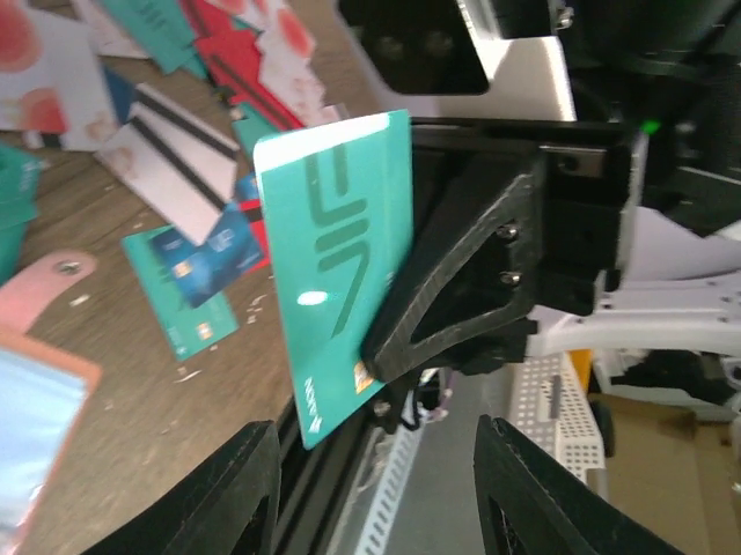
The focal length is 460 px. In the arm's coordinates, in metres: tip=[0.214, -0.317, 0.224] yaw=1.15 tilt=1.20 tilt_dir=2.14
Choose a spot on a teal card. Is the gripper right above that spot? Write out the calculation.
Teal card: at (336, 179)
Where the gripper would land: (6, 479)
Error right in the image ≈ -0.017 m (measured parallel to the ground, though from here the point appears right of the landing spot)
Error up in the image ≈ 0.059 m
Image right, in the arm's axes = (cos(yaw), sin(yaw)) = (cos(1.15), sin(1.15)) = (0.408, 0.913)
Image up, in the arm's axes = (-sin(yaw), cos(yaw)) = (-0.913, 0.408)
Move = error right · image right + error up · image up = -0.017 · (0.408, 0.913) + 0.059 · (-0.913, 0.408) = (-0.061, 0.009) m
New position = tip + move = (0.214, -0.317) + (-0.061, 0.009) = (0.153, -0.308) m
Distance to move = √((-0.061)² + 0.009²) = 0.062 m
Lined up (within 0.02 m)? 0.062 ≥ 0.02, so no
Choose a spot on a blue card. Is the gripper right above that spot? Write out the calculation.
Blue card: at (204, 268)
Where the gripper would land: (6, 479)
Error right in the image ≈ 0.078 m
Error up in the image ≈ 0.141 m
Image right, in the arm's axes = (cos(yaw), sin(yaw)) = (cos(1.15), sin(1.15)) = (0.408, 0.913)
Image up, in the arm's axes = (-sin(yaw), cos(yaw)) = (-0.913, 0.408)
Move = error right · image right + error up · image up = 0.078 · (0.408, 0.913) + 0.141 · (-0.913, 0.408) = (-0.097, 0.129) m
New position = tip + move = (0.214, -0.317) + (-0.097, 0.129) = (0.117, -0.188) m
Distance to move = √((-0.097)² + 0.129²) = 0.161 m
Lined up (within 0.02 m)? 0.161 ≥ 0.02, so no
